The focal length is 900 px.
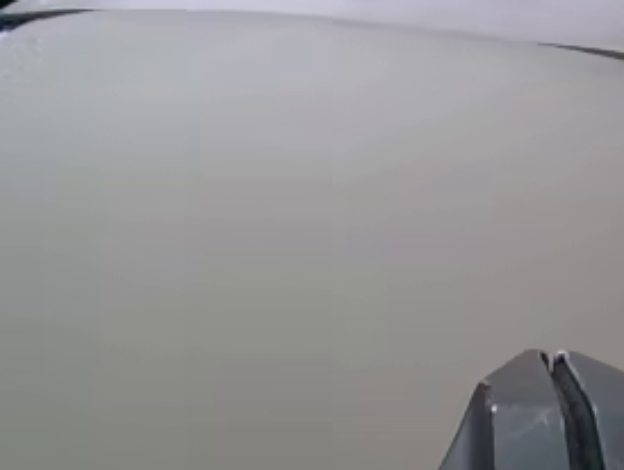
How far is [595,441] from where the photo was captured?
0.067 metres

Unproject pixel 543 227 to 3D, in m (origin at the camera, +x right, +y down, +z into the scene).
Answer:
(0.049, -0.002, 0.190)

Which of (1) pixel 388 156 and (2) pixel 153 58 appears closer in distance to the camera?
(1) pixel 388 156

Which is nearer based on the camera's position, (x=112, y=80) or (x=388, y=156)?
(x=388, y=156)

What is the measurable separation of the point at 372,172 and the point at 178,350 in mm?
69

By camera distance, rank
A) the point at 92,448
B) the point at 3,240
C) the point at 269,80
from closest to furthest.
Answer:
the point at 92,448 → the point at 3,240 → the point at 269,80

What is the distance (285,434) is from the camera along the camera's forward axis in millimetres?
145

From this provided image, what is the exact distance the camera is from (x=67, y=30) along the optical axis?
285mm

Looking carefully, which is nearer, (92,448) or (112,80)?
(92,448)

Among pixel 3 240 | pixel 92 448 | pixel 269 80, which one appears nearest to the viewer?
pixel 92 448

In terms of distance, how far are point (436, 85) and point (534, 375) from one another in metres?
0.172

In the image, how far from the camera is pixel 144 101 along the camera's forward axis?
9.65 inches

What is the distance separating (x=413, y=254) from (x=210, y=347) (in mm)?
46

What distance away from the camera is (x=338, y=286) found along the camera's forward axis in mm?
177

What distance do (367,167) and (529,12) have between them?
107 millimetres

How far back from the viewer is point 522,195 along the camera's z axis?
0.659 ft

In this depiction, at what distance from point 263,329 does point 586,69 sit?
5.32 inches

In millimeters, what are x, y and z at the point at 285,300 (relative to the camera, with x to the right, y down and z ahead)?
(-5, 13, 174)

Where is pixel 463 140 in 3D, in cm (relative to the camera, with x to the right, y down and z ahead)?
(3.7, -2.3, 22.1)

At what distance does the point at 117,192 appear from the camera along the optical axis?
210 mm

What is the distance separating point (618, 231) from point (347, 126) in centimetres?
7.4

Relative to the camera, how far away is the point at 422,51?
26.3 centimetres

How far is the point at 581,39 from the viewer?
0.268 m
